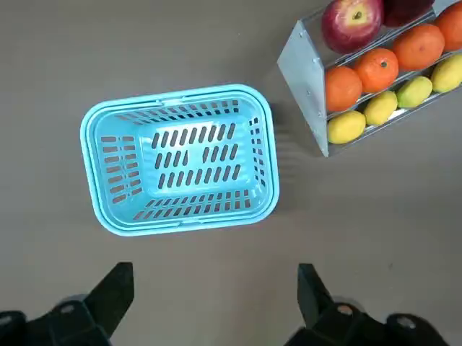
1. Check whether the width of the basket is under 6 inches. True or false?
False
